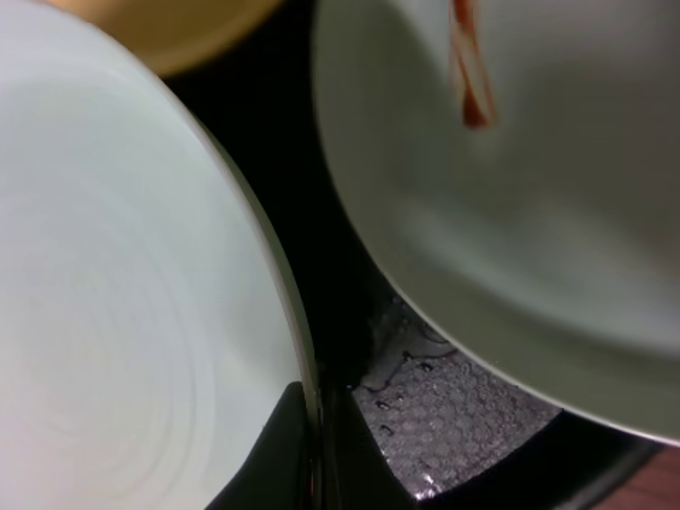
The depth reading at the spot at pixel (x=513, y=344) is 0.134 m.
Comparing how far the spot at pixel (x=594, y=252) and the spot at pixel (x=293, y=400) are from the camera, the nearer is the spot at pixel (x=293, y=400).
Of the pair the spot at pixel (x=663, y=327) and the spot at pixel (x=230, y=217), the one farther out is the spot at pixel (x=663, y=327).
